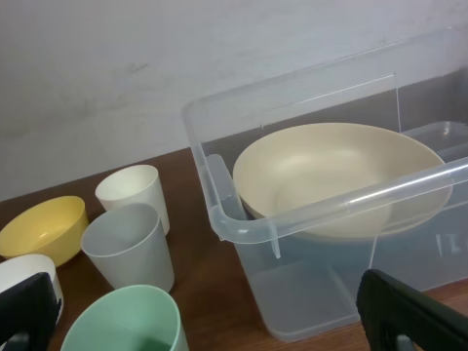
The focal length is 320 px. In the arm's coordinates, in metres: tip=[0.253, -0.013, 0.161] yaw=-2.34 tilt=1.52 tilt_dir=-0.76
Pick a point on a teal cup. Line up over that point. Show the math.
Teal cup: at (130, 322)
Spot straight below the gripper: below the image
Error right in the image ≈ -0.089 m
Error up in the image ≈ 0.085 m
Image right, in the arm's axes = (cos(yaw), sin(yaw)) = (cos(-2.34), sin(-2.34)) = (-0.696, -0.718)
Image up, in the arm's axes = (-sin(yaw), cos(yaw)) = (0.718, -0.696)
Move = error right · image right + error up · image up = -0.089 · (-0.696, -0.718) + 0.085 · (0.718, -0.696) = (0.123, 0.005) m
New position = tip + move = (0.253, -0.013) + (0.123, 0.005) = (0.376, -0.008) m
Distance to move = √(0.123² + 0.005²) = 0.123 m
Lined up already (within 0.02 m)? 0.123 ≥ 0.02, so no
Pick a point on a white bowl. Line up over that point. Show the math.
White bowl: at (16, 269)
Spot straight below the gripper: below the image
Error right in the image ≈ -0.260 m
Error up in the image ≈ 0.194 m
Image right, in the arm's axes = (cos(yaw), sin(yaw)) = (cos(-2.34), sin(-2.34)) = (-0.696, -0.718)
Image up, in the arm's axes = (-sin(yaw), cos(yaw)) = (0.718, -0.696)
Move = error right · image right + error up · image up = -0.260 · (-0.696, -0.718) + 0.194 · (0.718, -0.696) = (0.320, 0.052) m
New position = tip + move = (0.253, -0.013) + (0.320, 0.052) = (0.573, 0.039) m
Distance to move = √(0.320² + 0.052²) = 0.324 m
Lined up already (within 0.02 m)? 0.324 ≥ 0.02, so no
